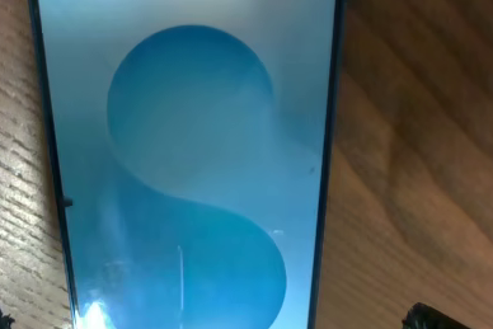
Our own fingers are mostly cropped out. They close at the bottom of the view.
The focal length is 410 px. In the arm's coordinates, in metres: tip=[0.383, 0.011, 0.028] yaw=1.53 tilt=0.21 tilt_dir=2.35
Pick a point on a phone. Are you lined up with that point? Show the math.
Phone: at (186, 36)
Going straight down, the gripper lands at: (191, 265)
Offset right in the picture ≈ -0.001 m
Offset up in the picture ≈ 0.065 m
Picture right, in the arm's axes = (cos(yaw), sin(yaw)) = (cos(1.53), sin(1.53)) = (0.041, 0.999)
Picture up, in the arm's axes = (-sin(yaw), cos(yaw)) = (-0.999, 0.041)
Move = offset right × picture right + offset up × picture up = -0.001 × (0.041, 0.999) + 0.065 × (-0.999, 0.041) = (-0.065, 0.002) m
New position = tip + move = (0.383, 0.011) + (-0.065, 0.002) = (0.318, 0.013) m
Distance to move = √((-0.065)² + 0.002²) = 0.065 m
Lined up (within 0.02 m)? 0.065 ≥ 0.02, so no
